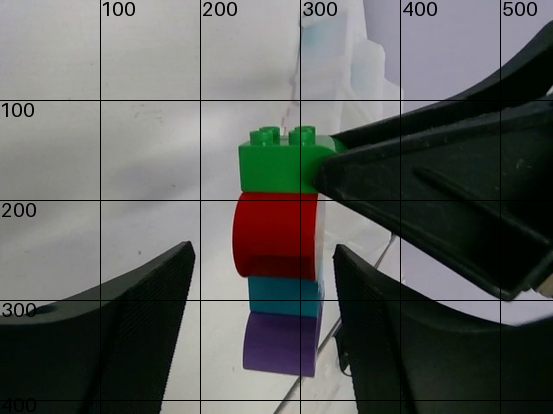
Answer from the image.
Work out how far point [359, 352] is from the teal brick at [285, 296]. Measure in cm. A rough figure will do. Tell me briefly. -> Looks like 5 centimeters.
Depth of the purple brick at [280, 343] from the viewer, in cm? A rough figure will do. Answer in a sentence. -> Its depth is about 14 centimeters.
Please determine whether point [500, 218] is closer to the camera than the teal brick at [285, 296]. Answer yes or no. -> yes
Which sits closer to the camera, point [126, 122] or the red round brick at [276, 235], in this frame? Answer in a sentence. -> The red round brick at [276, 235] is closer to the camera.
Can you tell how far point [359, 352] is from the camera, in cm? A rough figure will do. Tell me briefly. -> Depth: 10 centimeters.
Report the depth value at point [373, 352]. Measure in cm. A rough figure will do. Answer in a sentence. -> I'd say 9 centimeters.
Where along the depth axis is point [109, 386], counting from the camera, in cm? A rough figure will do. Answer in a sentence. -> It's about 8 centimeters away.
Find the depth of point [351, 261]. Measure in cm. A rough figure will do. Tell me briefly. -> 12 centimeters from the camera.
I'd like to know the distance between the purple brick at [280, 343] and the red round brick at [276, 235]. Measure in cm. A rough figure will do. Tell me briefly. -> 5 centimeters or so.
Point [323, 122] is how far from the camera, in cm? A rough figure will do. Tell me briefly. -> Roughly 39 centimeters.
